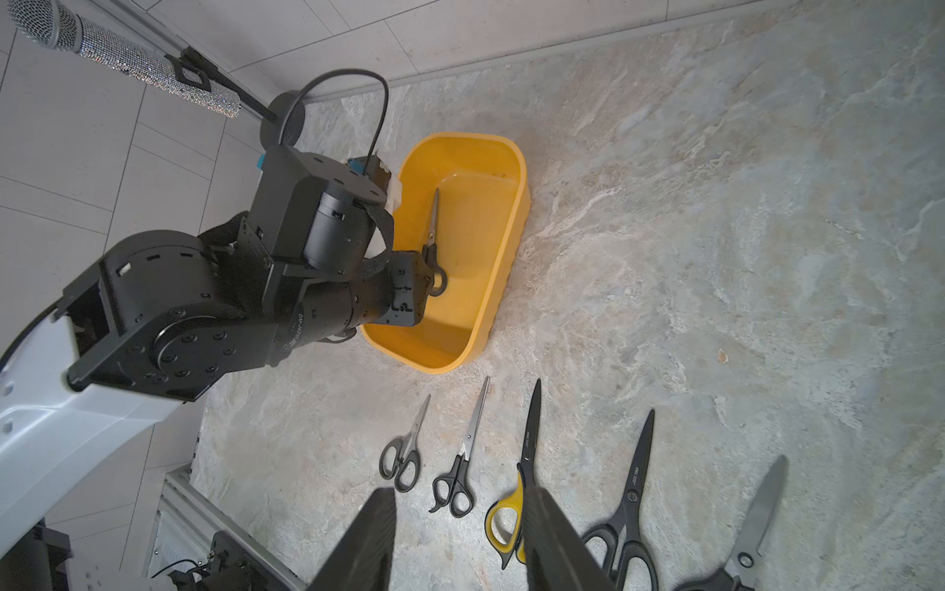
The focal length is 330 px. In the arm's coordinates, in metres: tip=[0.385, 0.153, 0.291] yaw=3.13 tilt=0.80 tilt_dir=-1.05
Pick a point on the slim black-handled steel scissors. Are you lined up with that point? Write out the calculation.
Slim black-handled steel scissors: pixel (625, 518)
Where the gripper would land if it went straight down: (586, 420)
Gap right in the image ≈ 0.030 m
Gap up in the image ≈ -0.081 m
Image right, in the arm's axes = (cos(yaw), sin(yaw)) = (cos(3.13), sin(3.13)) = (-1.000, 0.012)
Image up, in the arm's axes = (-sin(yaw), cos(yaw)) = (-0.012, -1.000)
Move = gap right * image right + gap up * image up = 0.030 * (-1.000, 0.012) + (-0.081) * (-0.012, -1.000) = (-0.029, 0.081) m
New position = tip + move = (0.385, 0.153) + (-0.029, 0.081) = (0.356, 0.234) m
Length of the move = sqrt((-0.029)^2 + 0.081^2) = 0.086 m
Lined up (within 0.02 m)? 0.086 >= 0.02, so no
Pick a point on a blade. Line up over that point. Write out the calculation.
Blade: pixel (477, 411)
Where the gripper would land if it went straight down: (586, 420)
Gap right in the image ≈ -0.122 m
Gap up in the image ≈ 0.003 m
Image right, in the arm's axes = (cos(yaw), sin(yaw)) = (cos(3.13), sin(3.13)) = (-1.000, 0.012)
Image up, in the arm's axes = (-sin(yaw), cos(yaw)) = (-0.012, -1.000)
Move = gap right * image right + gap up * image up = -0.122 * (-1.000, 0.012) + 0.003 * (-0.012, -1.000) = (0.122, -0.004) m
New position = tip + move = (0.385, 0.153) + (0.122, -0.004) = (0.507, 0.149) m
Length of the move = sqrt(0.122^2 + (-0.004)^2) = 0.122 m
Lined up to begin with (within 0.02 m)? 0.122 >= 0.02, so no
